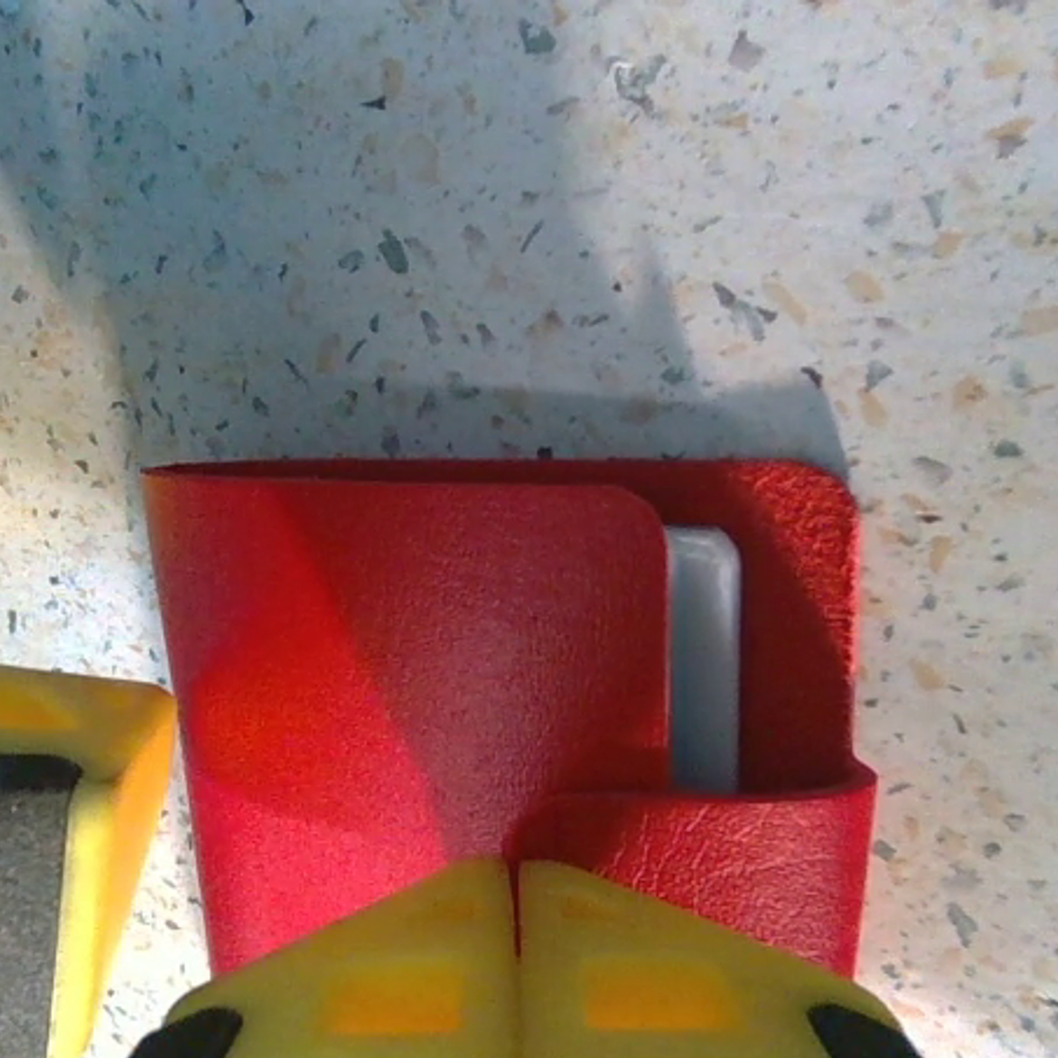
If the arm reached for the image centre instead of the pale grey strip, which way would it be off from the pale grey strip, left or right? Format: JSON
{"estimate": "left"}
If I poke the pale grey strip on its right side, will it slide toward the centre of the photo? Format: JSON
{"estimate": "yes"}
